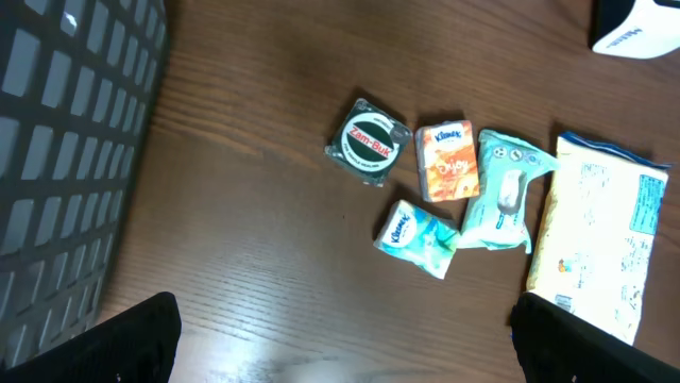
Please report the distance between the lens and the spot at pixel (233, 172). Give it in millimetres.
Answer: I'd estimate 335 millimetres.
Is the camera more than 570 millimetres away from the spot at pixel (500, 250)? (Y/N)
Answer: N.
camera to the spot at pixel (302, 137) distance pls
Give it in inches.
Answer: Looks like 13.5 inches.
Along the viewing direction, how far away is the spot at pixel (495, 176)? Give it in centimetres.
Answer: Maybe 33.6 centimetres.
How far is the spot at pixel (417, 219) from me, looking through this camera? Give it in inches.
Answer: About 12.9 inches.
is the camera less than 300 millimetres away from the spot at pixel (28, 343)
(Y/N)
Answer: Y.
